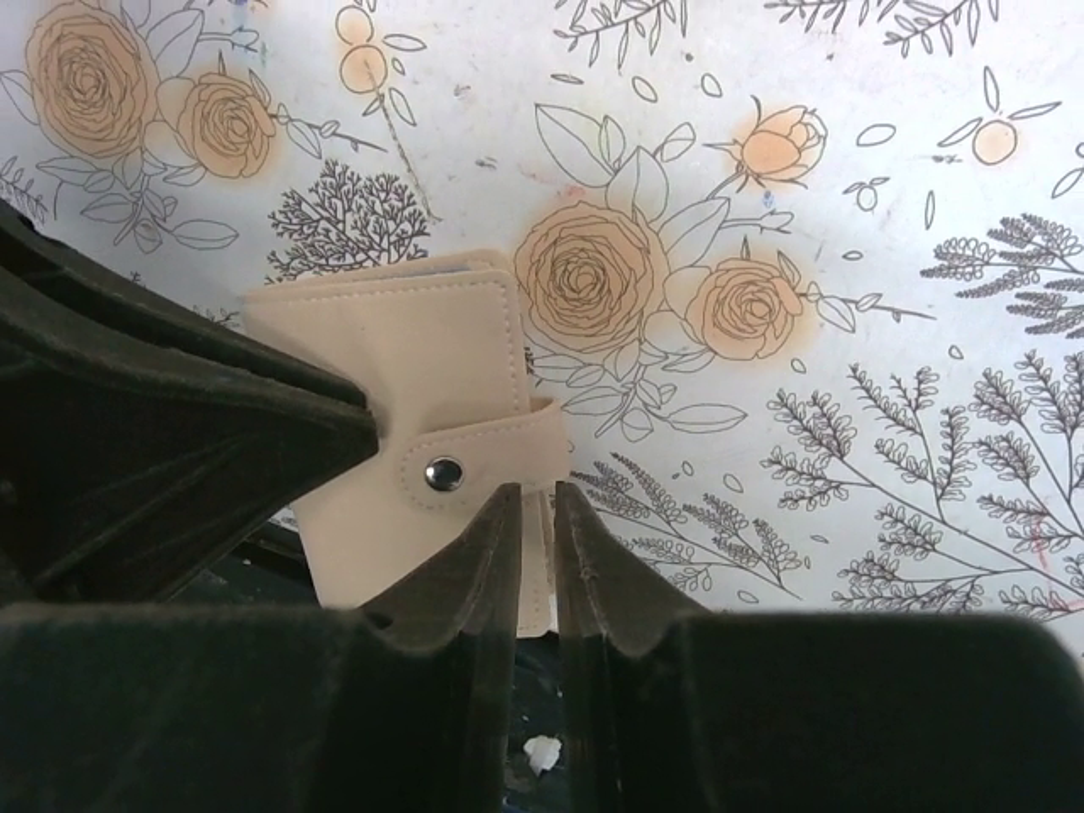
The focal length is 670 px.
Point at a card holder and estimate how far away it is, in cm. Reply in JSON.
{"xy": [424, 331], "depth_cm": 17.1}
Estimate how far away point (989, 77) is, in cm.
14.5
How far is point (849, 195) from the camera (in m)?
0.158
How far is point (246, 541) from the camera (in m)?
0.228
